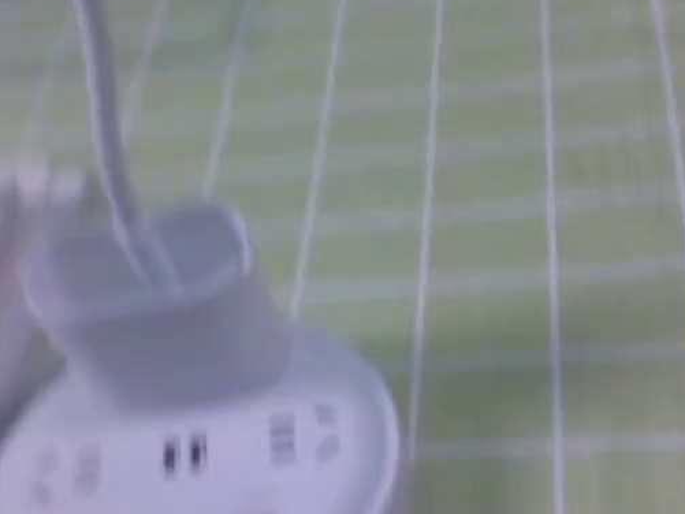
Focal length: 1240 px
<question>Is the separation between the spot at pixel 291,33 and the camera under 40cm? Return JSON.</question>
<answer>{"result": false}</answer>
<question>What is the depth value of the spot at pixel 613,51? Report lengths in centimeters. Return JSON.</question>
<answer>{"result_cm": 53.6}</answer>
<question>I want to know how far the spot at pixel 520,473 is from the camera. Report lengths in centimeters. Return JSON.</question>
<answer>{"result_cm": 39.1}</answer>
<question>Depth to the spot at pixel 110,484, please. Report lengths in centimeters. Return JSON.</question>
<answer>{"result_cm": 38.0}</answer>
